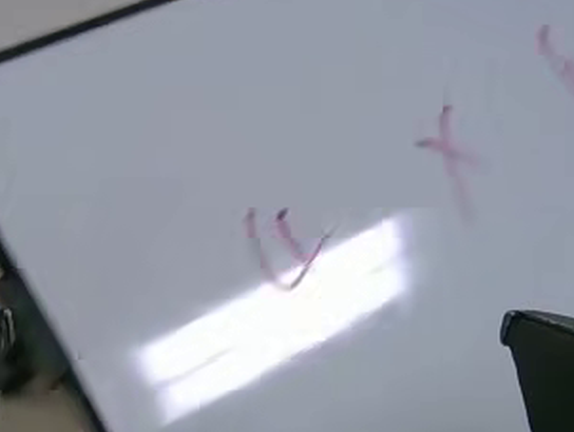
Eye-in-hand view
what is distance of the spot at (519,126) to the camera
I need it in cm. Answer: About 27.1 cm
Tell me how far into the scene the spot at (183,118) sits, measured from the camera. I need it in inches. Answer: About 9.1 in
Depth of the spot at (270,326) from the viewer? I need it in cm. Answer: About 21.1 cm
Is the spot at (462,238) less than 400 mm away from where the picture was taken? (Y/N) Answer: Y
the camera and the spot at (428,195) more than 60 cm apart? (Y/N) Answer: N
